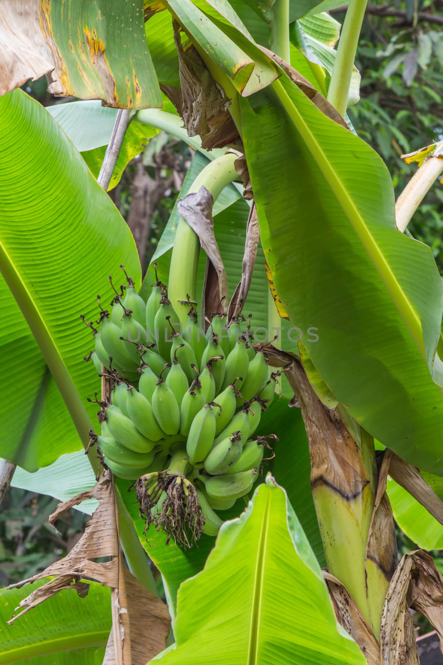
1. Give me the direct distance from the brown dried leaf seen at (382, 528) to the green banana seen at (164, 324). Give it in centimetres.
51.7
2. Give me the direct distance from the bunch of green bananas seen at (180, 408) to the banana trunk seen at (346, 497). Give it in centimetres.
33.2
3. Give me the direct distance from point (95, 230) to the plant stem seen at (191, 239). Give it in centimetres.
33.4
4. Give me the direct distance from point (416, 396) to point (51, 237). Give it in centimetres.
78.1
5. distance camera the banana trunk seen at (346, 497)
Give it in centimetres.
144.4
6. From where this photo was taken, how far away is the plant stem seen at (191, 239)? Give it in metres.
1.460
